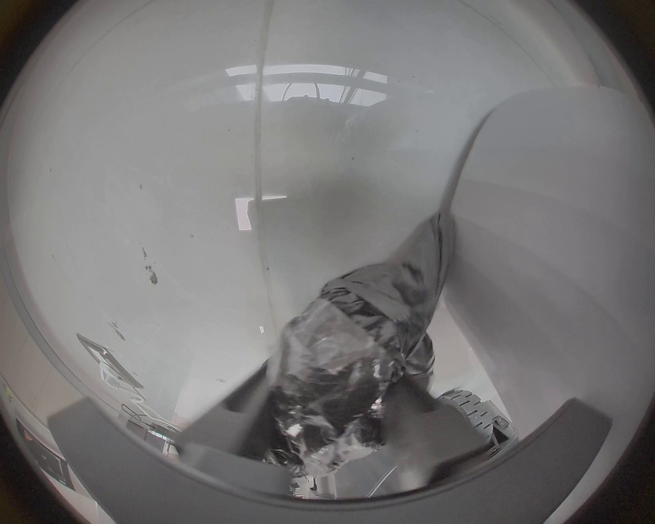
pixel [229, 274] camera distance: 12.1 cm.
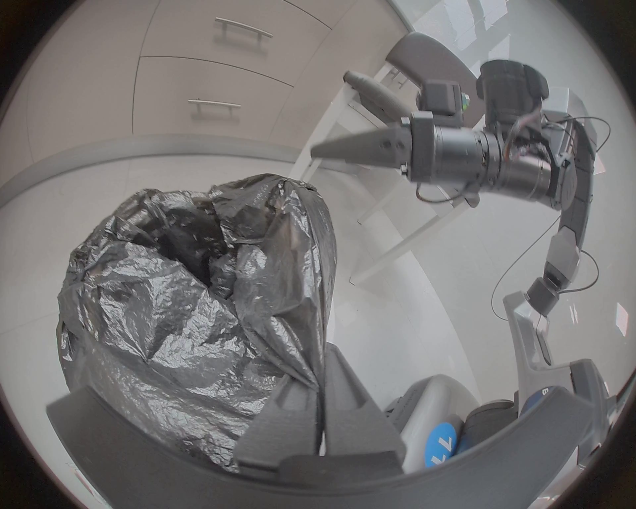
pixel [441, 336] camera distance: 75.5 cm.
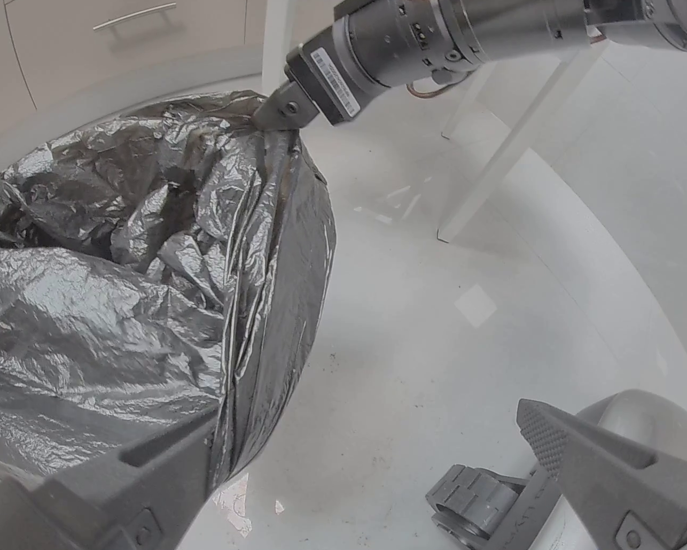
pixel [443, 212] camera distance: 53.0 cm.
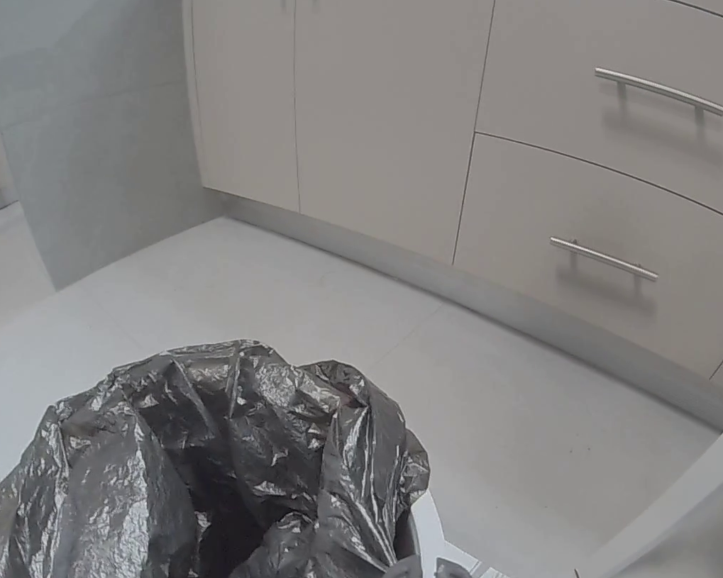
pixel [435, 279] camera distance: 74.8 cm.
